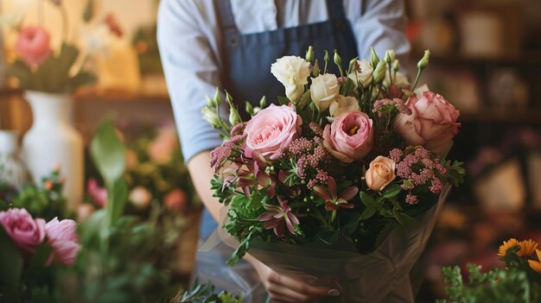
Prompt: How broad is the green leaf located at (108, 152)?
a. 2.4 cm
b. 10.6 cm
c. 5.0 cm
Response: c

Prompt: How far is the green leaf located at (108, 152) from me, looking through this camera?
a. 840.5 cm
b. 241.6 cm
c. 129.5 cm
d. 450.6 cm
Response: c

